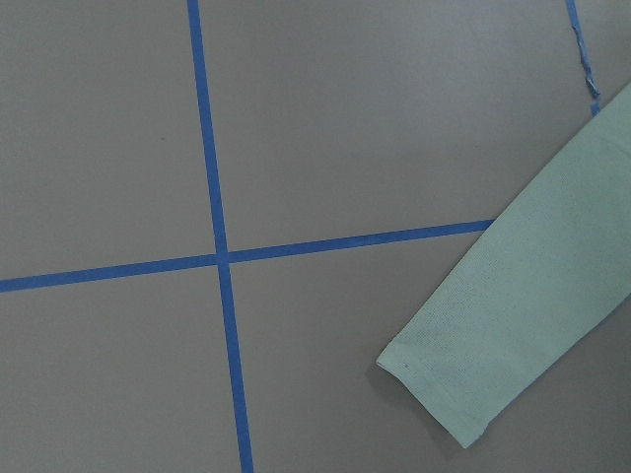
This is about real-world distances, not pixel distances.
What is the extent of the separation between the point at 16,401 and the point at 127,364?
8.7cm

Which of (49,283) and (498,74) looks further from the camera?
(498,74)

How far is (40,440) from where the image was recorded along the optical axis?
1.175 ft

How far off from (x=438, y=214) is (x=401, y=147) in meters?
0.07

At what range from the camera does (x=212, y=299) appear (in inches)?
15.50

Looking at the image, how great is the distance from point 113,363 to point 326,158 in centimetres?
25.5

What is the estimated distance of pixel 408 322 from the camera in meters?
0.42

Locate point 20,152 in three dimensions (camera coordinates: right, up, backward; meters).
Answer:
(-0.251, 0.074, -0.388)

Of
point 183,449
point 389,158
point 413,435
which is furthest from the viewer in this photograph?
point 389,158

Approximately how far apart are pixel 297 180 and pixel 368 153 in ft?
0.24

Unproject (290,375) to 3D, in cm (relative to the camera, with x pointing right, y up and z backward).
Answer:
(-2.2, -11.8, -39.4)

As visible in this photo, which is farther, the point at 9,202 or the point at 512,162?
the point at 512,162

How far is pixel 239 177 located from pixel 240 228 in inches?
1.81

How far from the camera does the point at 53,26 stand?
40.7 cm

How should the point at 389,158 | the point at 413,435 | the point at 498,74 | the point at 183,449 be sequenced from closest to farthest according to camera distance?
the point at 183,449, the point at 413,435, the point at 389,158, the point at 498,74

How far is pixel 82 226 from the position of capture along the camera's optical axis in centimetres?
38.6

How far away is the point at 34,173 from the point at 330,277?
268mm

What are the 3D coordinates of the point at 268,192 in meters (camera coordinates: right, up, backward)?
(-0.043, 0.042, -0.415)

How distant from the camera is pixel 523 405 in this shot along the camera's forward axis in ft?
1.38

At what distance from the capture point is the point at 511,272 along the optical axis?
43.6 cm

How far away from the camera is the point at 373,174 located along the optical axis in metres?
0.43

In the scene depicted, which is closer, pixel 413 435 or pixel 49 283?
pixel 49 283

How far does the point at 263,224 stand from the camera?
410 mm
